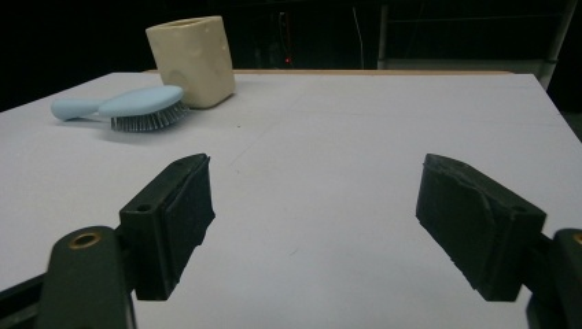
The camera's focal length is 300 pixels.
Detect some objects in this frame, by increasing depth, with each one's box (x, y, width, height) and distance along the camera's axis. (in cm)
1. light blue hairbrush: [51, 85, 138, 47], 33.2 cm
2. beige ceramic cup: [146, 16, 89, 92], 36.9 cm

